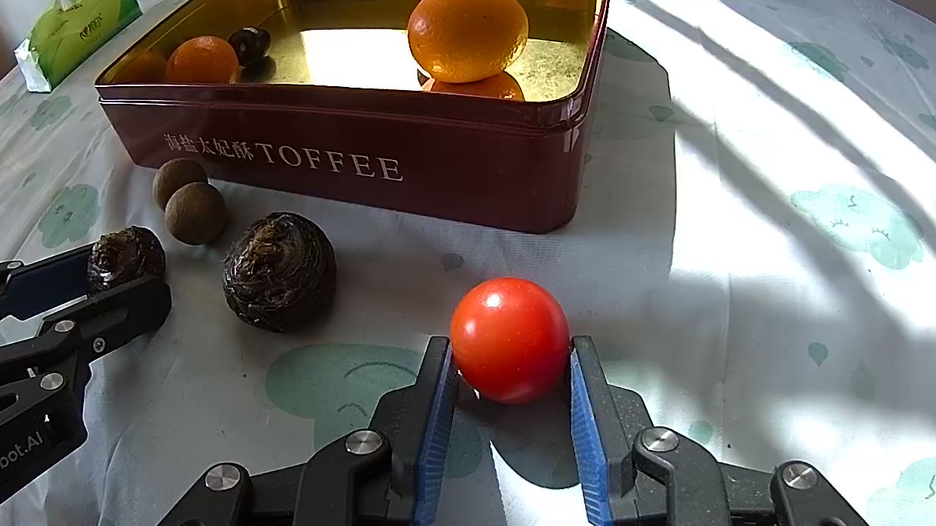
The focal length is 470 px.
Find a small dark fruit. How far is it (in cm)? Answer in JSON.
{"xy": [279, 280], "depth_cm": 12.3}
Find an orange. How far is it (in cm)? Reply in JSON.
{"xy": [467, 30], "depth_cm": 14.0}
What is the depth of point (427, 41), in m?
0.144
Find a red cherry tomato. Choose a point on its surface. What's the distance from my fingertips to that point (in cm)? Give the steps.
Where the fingertips would meet: at (512, 362), depth ≈ 12.9 cm
Red cherry tomato: at (510, 328), depth ≈ 10.5 cm
Ahead = object depth − fingertip depth = 10.5 − 12.9 = -2.4 cm
Right of the fingertips ≈ -0.1 cm
Down from the fingertips ≈ -1.5 cm
Straight-line distance = √(ahead² + right² + down²) = √((-2.4)² + (-0.1)² + (-1.5)²) = 2.8 cm
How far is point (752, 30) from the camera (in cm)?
26.5
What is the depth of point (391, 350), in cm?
13.2
